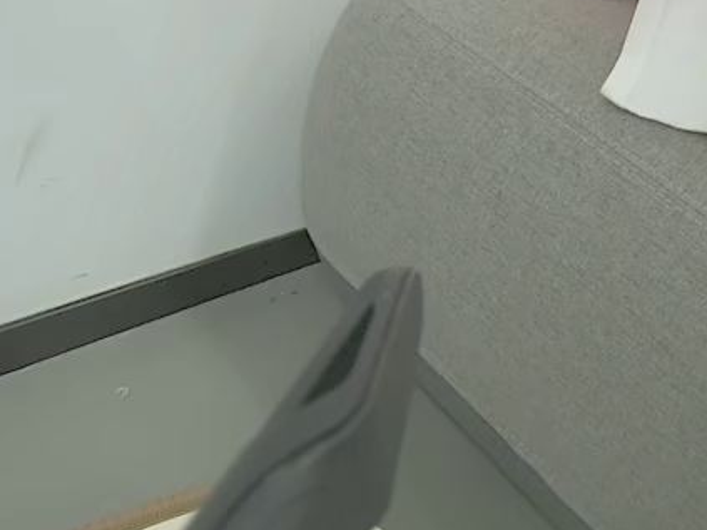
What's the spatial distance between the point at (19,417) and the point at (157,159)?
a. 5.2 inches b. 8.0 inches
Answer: b
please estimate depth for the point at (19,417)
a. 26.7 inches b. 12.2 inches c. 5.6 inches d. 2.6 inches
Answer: a
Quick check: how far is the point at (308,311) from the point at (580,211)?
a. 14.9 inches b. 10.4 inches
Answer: a
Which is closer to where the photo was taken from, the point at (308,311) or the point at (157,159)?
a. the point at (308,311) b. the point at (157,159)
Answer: b
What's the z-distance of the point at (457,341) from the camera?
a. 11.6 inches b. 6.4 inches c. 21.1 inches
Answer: c
